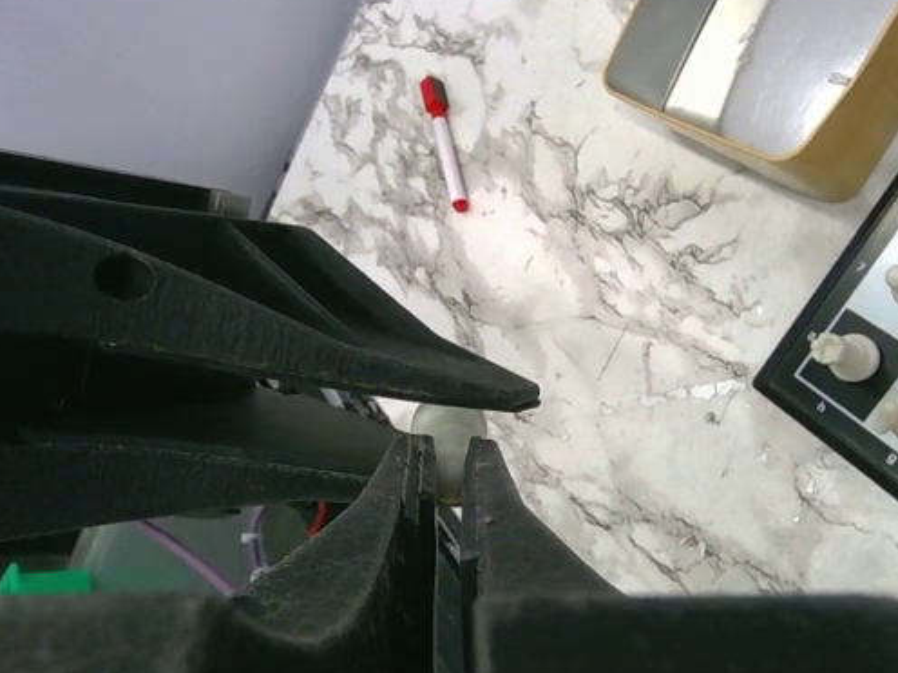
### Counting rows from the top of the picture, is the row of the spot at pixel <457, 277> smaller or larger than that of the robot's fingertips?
smaller

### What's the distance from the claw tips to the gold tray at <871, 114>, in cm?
23.4 centimetres

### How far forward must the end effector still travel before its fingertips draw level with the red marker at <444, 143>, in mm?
352 millimetres

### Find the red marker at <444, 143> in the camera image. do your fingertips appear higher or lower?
lower

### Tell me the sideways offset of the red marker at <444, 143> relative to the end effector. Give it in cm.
left: 1.9 centimetres

